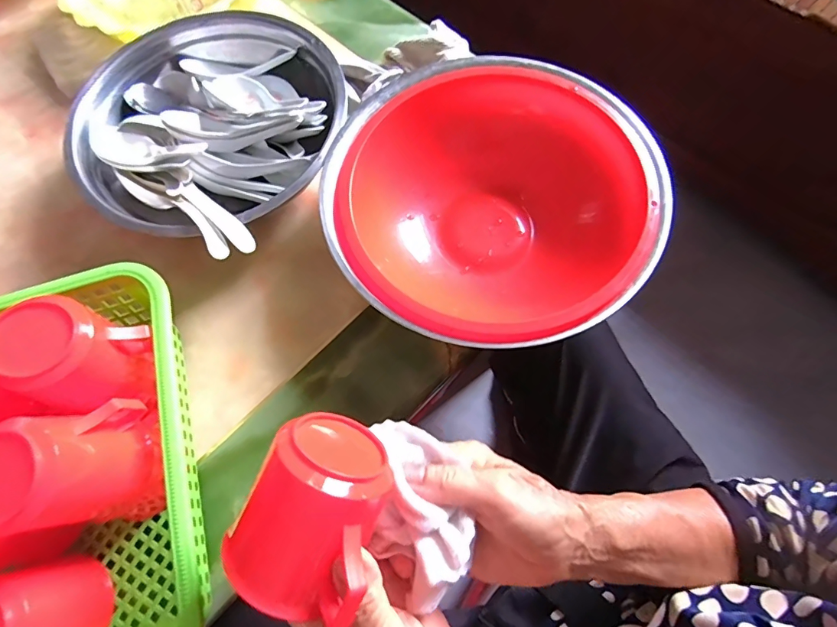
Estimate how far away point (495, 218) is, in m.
0.354
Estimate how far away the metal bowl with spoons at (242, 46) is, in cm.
44.5
